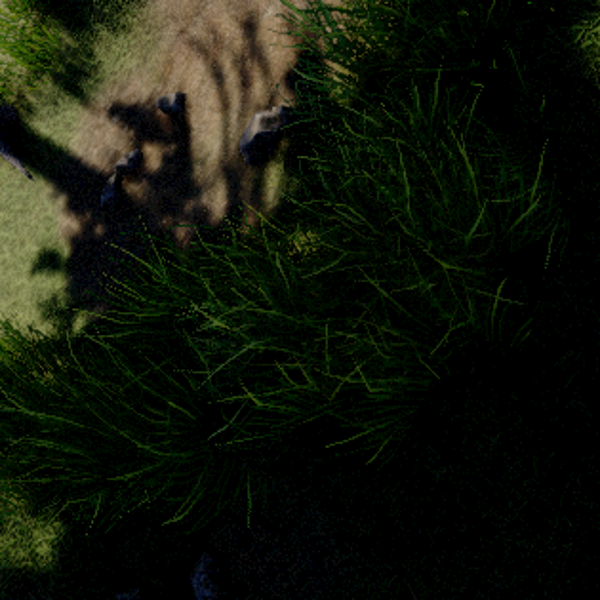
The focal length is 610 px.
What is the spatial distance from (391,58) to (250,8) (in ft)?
4.89

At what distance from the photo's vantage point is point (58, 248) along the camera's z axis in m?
4.81

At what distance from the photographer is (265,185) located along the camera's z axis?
3387mm

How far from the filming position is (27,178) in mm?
5483

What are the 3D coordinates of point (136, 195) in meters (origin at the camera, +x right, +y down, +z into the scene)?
(-1.21, -0.79, 4.41)

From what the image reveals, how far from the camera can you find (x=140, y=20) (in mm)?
4861

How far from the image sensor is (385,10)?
2.65m

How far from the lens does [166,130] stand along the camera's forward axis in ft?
14.8

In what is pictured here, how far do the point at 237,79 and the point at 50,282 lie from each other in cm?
212

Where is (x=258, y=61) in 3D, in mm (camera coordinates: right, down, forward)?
(-278, -1574, 3849)

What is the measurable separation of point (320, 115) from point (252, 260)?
890mm

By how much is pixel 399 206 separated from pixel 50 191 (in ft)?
12.9

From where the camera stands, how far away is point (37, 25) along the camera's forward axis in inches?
217

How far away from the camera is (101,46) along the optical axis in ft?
16.9

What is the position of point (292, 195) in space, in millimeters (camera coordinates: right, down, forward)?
(-43, -568, 3187)

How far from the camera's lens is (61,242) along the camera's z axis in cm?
481
